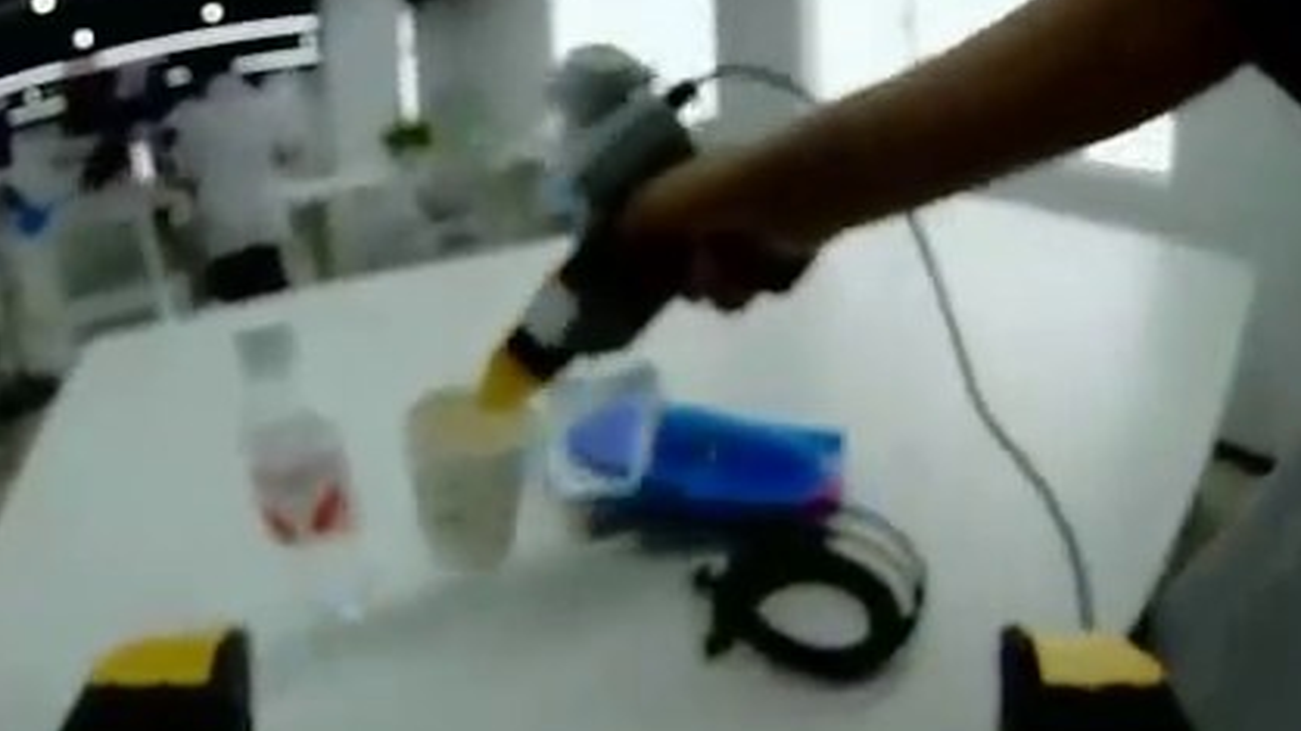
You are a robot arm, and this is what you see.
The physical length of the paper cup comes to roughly 9.9 centimetres.
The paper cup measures 5.7 centimetres across.
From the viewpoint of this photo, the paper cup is 32.4 centimetres away.
